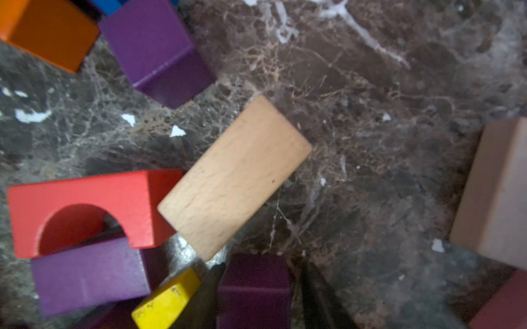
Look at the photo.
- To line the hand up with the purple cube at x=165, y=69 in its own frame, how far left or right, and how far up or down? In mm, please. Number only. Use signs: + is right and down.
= -39, -88
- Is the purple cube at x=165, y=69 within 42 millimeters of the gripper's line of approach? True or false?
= false
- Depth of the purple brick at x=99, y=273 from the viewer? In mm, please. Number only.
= 91
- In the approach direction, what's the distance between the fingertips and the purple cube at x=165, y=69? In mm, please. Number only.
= 19
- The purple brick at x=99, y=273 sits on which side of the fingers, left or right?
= left
